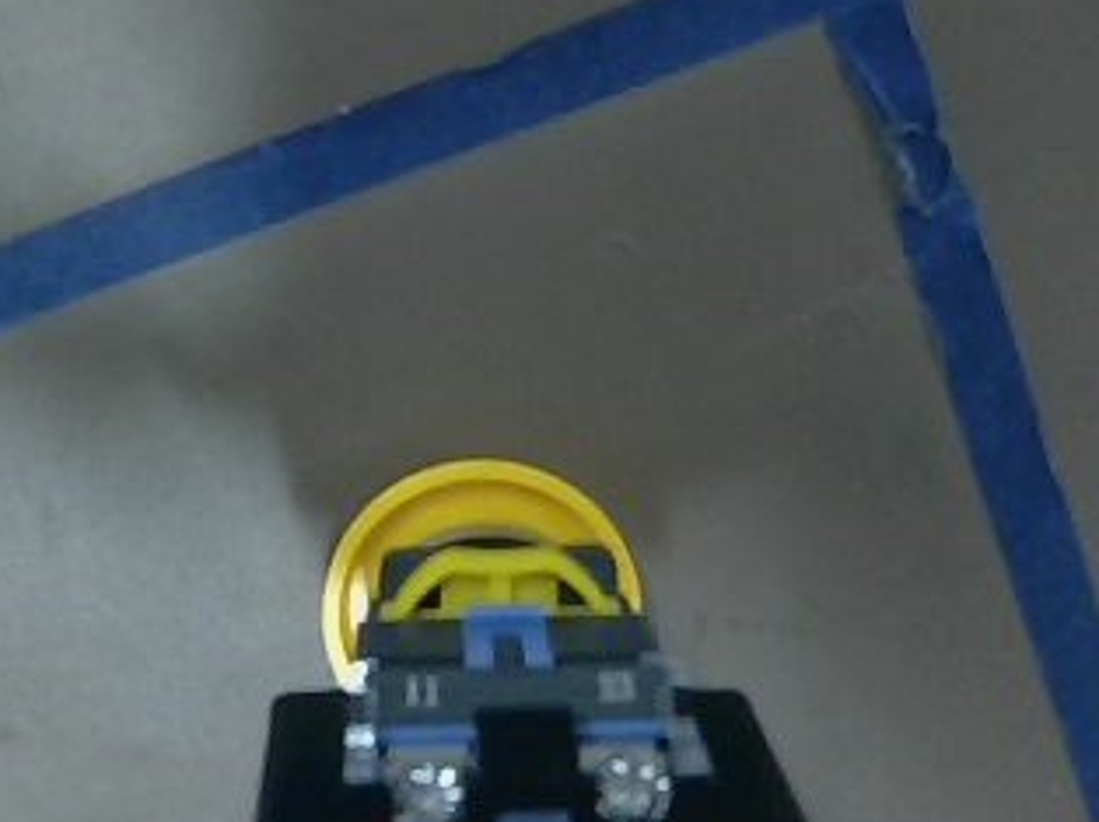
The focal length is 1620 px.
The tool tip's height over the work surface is 2 inches.
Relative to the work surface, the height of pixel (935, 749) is 0 inches.
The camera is 8 inches above the work surface.
